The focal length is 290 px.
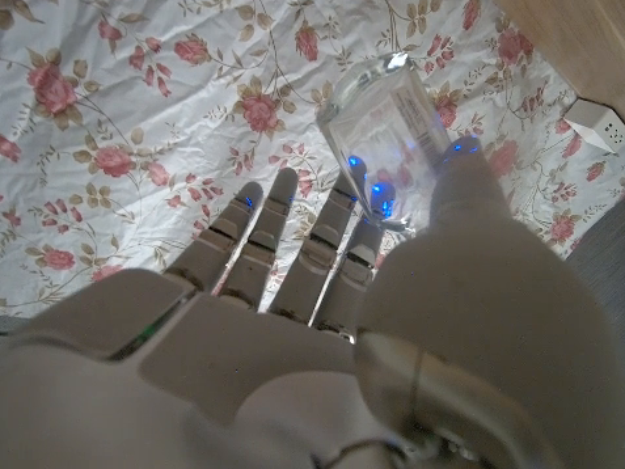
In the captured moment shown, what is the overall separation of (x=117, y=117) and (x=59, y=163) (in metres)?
0.113

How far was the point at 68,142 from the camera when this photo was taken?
0.423 m

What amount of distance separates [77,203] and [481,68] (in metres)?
0.717

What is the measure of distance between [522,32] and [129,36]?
0.629 m

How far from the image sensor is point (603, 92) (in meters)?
0.576

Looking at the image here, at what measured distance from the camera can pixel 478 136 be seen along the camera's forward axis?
0.591m

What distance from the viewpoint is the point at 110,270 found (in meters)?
0.550

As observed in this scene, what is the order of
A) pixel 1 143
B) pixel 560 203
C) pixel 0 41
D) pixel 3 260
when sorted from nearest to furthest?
pixel 0 41 < pixel 1 143 < pixel 3 260 < pixel 560 203

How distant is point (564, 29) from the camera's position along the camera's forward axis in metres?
0.454

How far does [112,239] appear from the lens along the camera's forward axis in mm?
517

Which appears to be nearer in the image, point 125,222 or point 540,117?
point 125,222

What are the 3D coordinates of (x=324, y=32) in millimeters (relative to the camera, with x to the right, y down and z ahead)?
(17, -276, 444)

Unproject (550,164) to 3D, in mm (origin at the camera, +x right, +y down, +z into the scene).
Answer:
(588, -159, 743)

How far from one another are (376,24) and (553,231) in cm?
74.2

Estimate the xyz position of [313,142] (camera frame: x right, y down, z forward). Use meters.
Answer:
(0.002, -0.149, 0.521)

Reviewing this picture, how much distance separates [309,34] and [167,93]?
0.733 ft

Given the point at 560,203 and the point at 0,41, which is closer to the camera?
the point at 0,41

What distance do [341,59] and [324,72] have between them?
0.031 meters

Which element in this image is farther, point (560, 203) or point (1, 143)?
point (560, 203)

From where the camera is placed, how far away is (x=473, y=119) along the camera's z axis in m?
0.569

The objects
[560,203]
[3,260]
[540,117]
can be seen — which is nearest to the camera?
[3,260]

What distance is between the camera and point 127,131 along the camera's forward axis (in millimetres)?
434

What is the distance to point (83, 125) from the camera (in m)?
0.417
